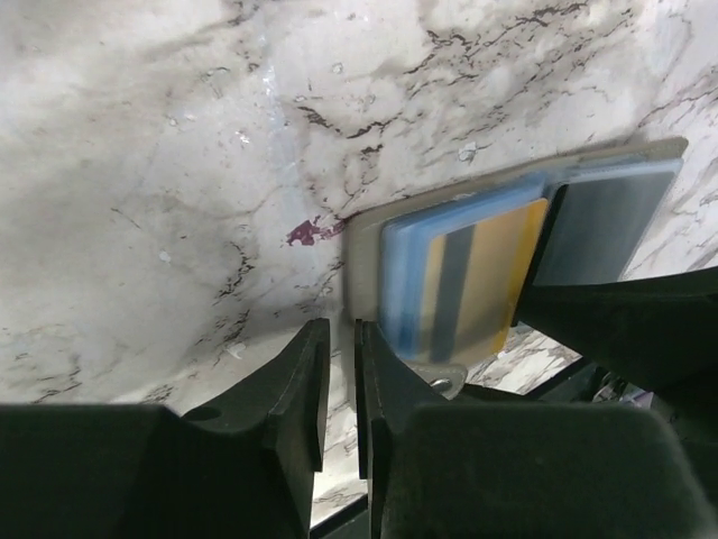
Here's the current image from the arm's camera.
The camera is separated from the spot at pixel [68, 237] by 3.9 inches.
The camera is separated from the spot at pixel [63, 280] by 4.1 inches.
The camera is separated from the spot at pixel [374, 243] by 5.7 inches.
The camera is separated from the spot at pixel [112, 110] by 3.5 inches.
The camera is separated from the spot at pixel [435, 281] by 6.2 inches.
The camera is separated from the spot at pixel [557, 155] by 6.8 inches.
